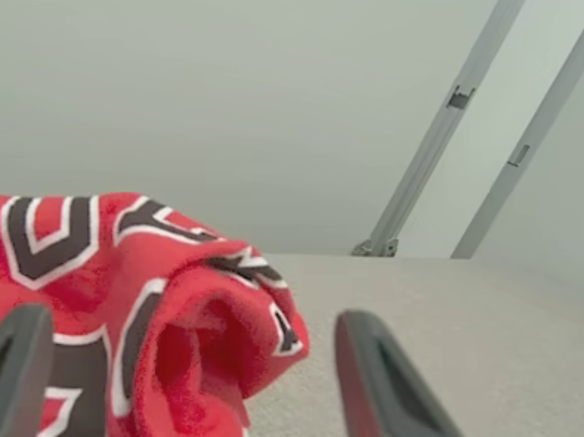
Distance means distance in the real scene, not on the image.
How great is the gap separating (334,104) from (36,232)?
2.931ft

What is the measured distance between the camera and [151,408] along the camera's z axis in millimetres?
130

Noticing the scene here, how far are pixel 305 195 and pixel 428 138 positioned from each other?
0.257m

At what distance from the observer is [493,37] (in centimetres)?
118.8

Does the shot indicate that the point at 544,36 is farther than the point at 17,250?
Yes

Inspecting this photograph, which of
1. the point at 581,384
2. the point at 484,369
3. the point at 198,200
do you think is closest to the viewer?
the point at 484,369

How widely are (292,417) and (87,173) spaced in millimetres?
521

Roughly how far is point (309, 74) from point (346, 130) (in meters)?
0.142

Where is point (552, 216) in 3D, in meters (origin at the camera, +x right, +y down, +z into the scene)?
(0.379, 0.000, 1.124)

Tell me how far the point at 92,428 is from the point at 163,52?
0.703 m

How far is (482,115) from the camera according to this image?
122.7 centimetres

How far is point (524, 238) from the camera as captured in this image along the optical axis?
115.8 cm

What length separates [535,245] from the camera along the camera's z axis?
114.3 cm

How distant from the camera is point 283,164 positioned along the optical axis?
3.358 feet

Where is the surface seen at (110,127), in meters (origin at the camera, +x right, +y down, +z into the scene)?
(-0.201, -0.100, 0.790)

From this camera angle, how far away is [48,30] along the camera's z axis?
683mm

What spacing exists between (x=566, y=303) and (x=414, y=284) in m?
0.227

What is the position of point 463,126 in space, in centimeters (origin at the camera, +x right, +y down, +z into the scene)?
(27.6, -14.8, 125.1)

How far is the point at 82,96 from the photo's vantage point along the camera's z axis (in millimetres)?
746

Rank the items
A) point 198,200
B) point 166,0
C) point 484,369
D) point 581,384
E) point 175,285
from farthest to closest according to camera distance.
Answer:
point 198,200
point 166,0
point 581,384
point 484,369
point 175,285

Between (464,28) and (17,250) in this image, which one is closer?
(17,250)

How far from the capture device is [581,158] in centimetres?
109.9

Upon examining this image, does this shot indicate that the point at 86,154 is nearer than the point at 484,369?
No
